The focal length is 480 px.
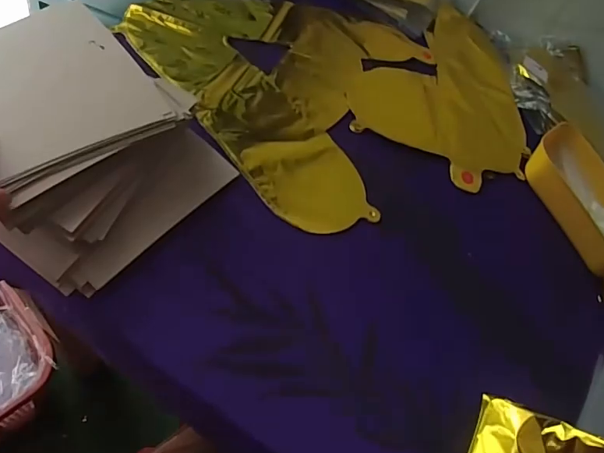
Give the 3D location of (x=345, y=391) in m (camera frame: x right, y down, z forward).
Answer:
(0.039, 0.129, 0.368)

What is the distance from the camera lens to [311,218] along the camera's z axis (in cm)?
42.8

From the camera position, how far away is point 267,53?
0.54 meters

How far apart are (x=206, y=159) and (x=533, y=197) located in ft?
1.37

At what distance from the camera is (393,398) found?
0.37m

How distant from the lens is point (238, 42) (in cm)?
53.4

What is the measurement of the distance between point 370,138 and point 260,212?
0.556 feet

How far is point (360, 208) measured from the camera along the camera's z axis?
1.484ft

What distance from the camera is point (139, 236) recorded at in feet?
1.19

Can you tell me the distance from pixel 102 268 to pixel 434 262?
0.30 meters

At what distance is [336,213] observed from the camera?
0.44m

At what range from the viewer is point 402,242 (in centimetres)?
44.7

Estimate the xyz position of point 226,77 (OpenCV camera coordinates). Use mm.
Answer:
(-73, -161, 495)

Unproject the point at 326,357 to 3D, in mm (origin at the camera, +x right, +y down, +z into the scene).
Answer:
(22, 102, 372)

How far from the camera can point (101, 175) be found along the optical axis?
0.34 metres
